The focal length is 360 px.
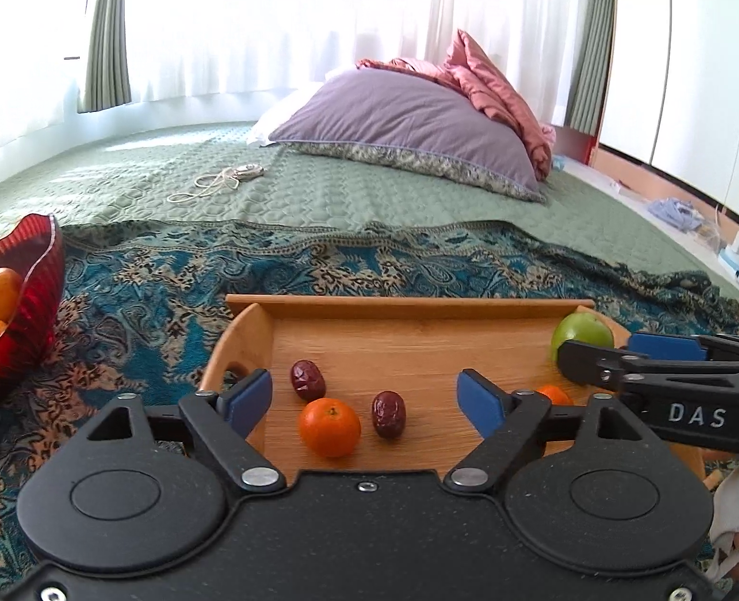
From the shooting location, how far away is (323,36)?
114.2cm

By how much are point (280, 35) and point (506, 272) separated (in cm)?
135.5

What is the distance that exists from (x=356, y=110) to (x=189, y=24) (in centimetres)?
99.6

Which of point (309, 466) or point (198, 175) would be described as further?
point (198, 175)

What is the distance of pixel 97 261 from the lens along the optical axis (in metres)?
0.349

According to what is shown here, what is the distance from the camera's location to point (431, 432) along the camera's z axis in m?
0.218

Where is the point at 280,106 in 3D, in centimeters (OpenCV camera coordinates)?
(-27.2, -58.7, 94.6)

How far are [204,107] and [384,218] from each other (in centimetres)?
124.7

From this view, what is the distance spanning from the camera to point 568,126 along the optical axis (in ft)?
4.523

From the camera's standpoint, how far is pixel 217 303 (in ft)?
0.997

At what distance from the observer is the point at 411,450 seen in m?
0.206

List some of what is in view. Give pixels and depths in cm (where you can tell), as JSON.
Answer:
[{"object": "patterned blanket", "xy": [155, 291], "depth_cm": 30.3}, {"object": "mandarin", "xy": [330, 427], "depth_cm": 18.7}, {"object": "wooden tray", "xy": [407, 304], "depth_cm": 30.5}, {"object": "red bowl", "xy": [31, 272]}]

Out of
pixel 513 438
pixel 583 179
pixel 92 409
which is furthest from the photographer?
pixel 583 179

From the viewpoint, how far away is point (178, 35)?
39.67 inches

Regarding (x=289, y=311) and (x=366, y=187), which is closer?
(x=289, y=311)

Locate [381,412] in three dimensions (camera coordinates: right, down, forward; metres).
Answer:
(0.008, 0.068, 0.209)

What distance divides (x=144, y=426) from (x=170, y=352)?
0.202 m

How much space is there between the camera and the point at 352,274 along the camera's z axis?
37.4 centimetres
